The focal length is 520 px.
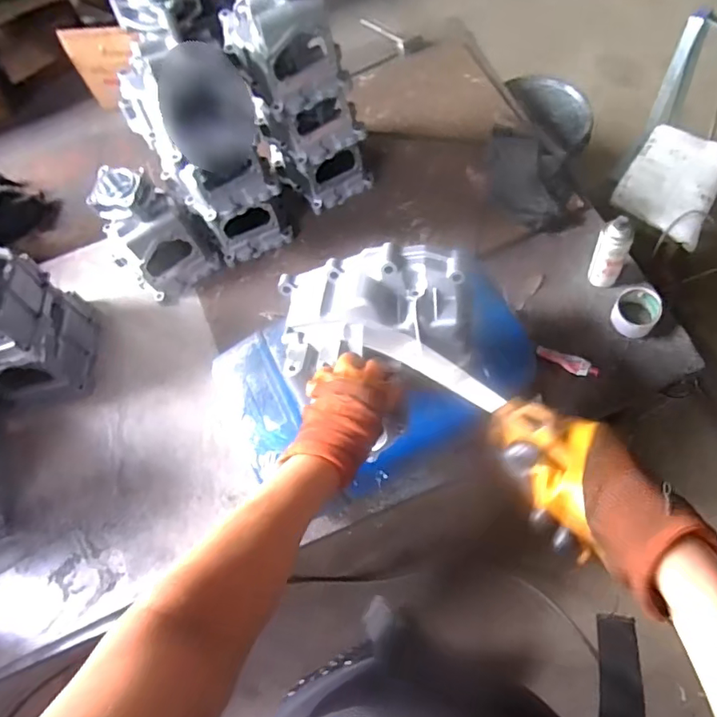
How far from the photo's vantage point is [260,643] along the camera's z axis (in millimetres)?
1292

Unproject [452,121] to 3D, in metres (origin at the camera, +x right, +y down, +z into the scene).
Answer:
(0.230, -0.542, 1.271)

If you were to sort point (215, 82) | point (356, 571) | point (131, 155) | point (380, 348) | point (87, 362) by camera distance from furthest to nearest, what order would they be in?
point (131, 155) > point (356, 571) > point (87, 362) > point (215, 82) > point (380, 348)

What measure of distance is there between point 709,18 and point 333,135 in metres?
0.98

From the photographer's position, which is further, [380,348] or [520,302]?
[520,302]

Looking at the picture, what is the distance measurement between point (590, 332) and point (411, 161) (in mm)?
576

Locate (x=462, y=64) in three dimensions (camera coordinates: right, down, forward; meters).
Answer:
(0.262, -0.697, 1.328)

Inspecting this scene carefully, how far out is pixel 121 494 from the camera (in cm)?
96.3

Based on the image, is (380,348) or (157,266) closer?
(380,348)

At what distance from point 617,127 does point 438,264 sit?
5.888 feet

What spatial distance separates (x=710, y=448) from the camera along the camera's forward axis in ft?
4.13

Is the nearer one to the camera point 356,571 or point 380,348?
point 380,348

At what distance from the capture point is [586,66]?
78.25 inches

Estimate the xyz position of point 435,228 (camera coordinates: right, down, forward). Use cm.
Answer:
(17.5, -27.4, 115.5)

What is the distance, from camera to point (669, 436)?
133.1cm

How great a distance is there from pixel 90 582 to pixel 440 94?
1.25 metres

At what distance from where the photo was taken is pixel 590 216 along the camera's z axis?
3.616 ft

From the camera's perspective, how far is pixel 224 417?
3.228 ft

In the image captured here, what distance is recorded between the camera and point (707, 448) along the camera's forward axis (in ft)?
4.14

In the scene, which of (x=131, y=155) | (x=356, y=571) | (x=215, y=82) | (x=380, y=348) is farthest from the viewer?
(x=131, y=155)

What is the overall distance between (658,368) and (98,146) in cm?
135.7

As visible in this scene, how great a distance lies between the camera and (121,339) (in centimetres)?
114.1

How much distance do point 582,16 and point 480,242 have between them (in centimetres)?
143.1
